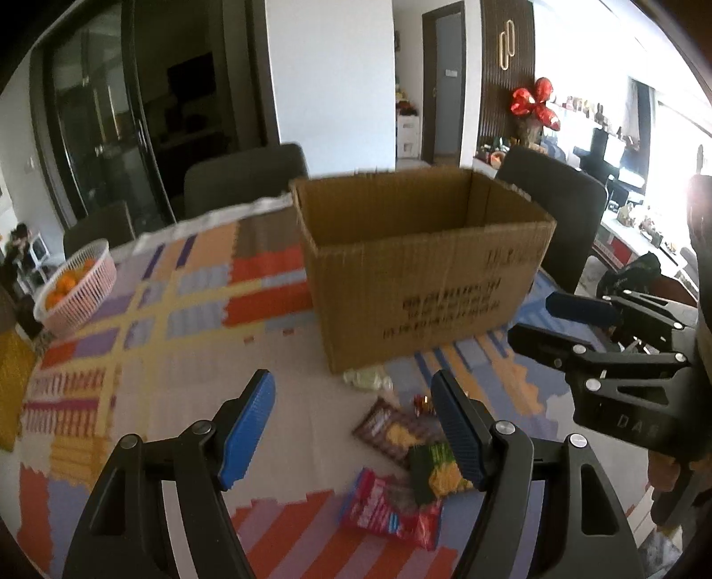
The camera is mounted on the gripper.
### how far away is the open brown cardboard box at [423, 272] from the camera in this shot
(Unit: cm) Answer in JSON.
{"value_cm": 19.7}

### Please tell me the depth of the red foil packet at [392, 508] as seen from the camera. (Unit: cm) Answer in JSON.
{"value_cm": 16.6}

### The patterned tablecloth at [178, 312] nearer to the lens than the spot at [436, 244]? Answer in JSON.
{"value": false}

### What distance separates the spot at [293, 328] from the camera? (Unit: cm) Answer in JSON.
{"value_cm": 32.0}

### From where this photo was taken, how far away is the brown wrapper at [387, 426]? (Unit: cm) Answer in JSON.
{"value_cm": 22.3}

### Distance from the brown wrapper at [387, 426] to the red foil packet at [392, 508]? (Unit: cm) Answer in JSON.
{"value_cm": 7.6}

